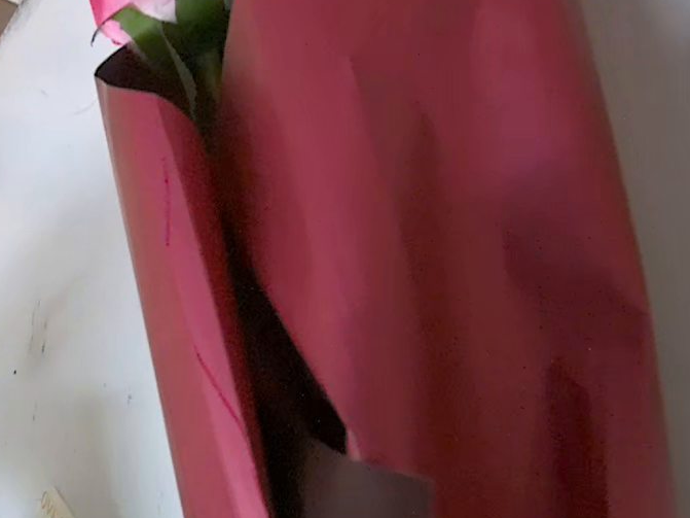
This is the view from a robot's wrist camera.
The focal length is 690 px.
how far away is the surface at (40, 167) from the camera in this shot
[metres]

About 0.440 m

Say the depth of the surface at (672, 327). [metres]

About 0.154 m

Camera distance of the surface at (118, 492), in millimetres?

About 312 mm

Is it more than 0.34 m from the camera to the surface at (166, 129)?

No

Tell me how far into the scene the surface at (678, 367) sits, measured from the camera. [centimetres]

About 15.2 cm

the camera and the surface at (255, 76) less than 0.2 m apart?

Yes

